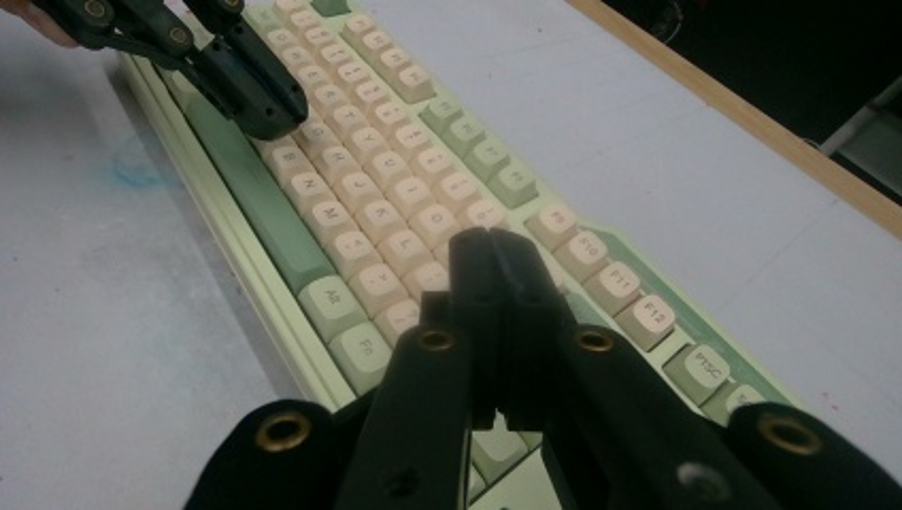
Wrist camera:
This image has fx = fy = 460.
**Question:** In a per-half count of items, which half's total, left or right, does the green space bar at pixel (290, 243) add to?
A. right
B. left
**Answer:** B.

**Question:** Is the green space bar at pixel (290, 243) more or less of a hazard to an arm working on the left side of the view than to one on the right?
A. more
B. less
**Answer:** A.

